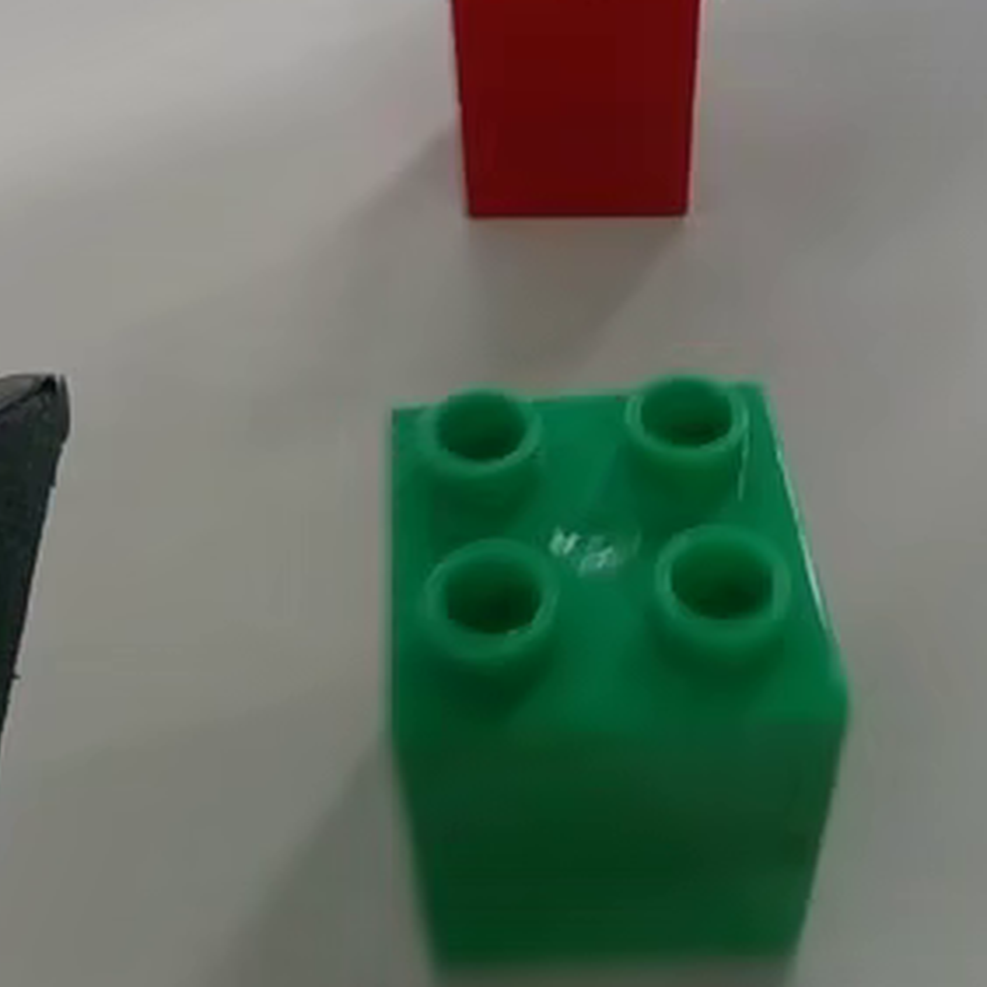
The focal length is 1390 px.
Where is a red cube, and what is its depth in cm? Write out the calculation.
Pixel: (579, 33)
Edge pixels: (454, 33), (699, 28)
Apparent span = √((699 - 454)² + (33 - 28)²) = 245 px
True span ≈ 3.0 cm
Depth = focal length × true span / apparent span = 1390 × 3.0 / 245 = 17.0 cm
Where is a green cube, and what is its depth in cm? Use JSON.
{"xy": [614, 659], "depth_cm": 9.5}
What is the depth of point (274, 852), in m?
0.119
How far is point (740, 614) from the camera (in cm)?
9.8
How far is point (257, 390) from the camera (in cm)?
16.7
